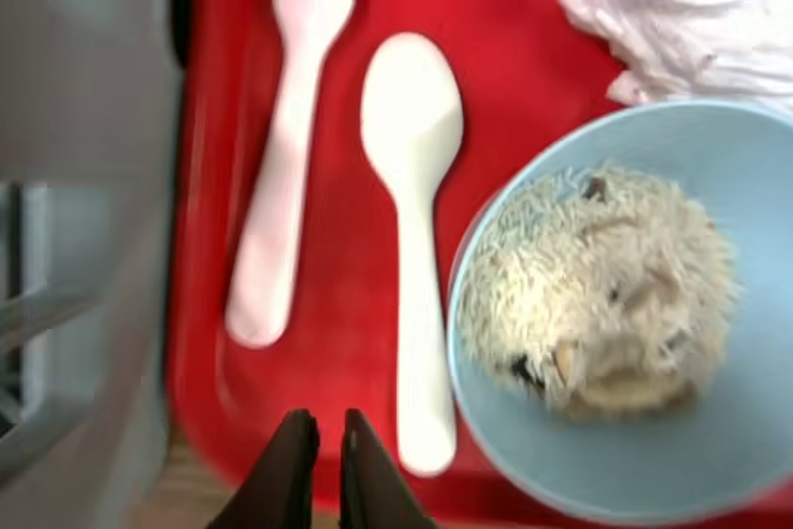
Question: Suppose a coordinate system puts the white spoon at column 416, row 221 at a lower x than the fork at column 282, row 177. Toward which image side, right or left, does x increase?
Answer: Left.

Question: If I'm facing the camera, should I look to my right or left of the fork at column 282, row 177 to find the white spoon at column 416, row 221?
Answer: Left.

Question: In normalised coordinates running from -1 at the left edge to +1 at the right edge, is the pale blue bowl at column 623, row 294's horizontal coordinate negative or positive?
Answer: Positive.

